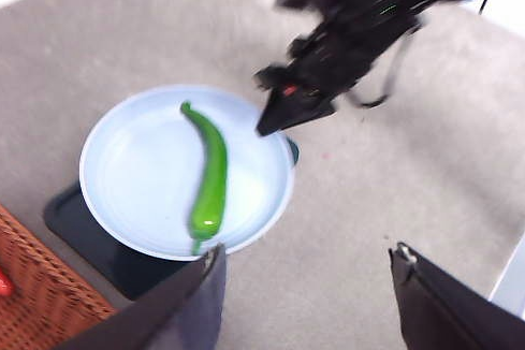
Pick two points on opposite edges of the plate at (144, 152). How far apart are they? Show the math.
Actual size ≈ 20.5 cm
Opposite edges: (79, 173), (292, 173)
Size in the image = 292 − 79 = 213 px
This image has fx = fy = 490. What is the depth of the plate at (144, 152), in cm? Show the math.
Depth = focal length × actual size ÷ size in the image = 490 × 20.5 ÷ 213 = 47.2 cm
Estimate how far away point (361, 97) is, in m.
0.71
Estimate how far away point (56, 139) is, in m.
0.59
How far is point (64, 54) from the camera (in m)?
0.69
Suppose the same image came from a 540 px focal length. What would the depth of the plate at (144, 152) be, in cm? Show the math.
Depth = focal length × actual size ÷ size in the image = 540 × 20.5 ÷ 213 = 52.0 cm
